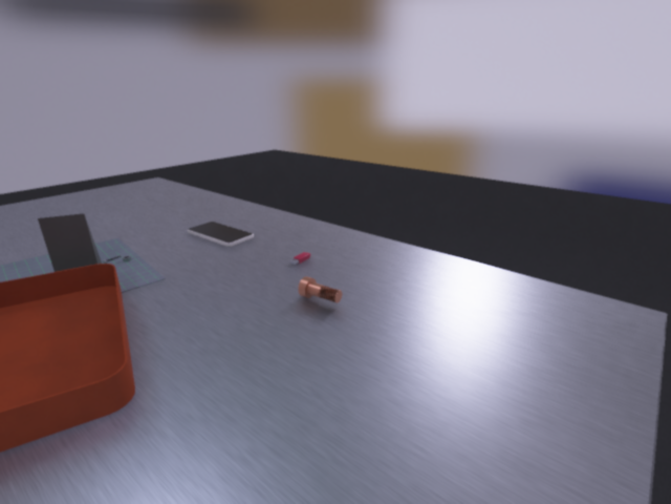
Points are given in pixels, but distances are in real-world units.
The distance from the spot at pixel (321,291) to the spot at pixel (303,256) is 158 mm.
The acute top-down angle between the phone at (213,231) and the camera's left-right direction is 37 degrees.
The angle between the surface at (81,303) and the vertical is 90 degrees.
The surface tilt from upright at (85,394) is 0 degrees.
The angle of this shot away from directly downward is 67 degrees.
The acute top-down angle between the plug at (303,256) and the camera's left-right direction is 55 degrees.
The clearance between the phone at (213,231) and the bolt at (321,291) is 252 mm.
